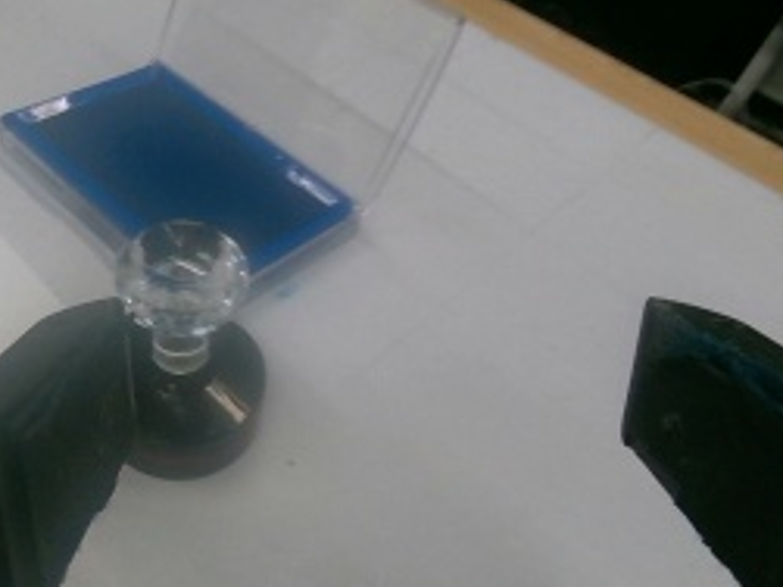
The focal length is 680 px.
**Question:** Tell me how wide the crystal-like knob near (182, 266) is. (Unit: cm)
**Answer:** The crystal-like knob near (182, 266) has a width of 3.1cm.

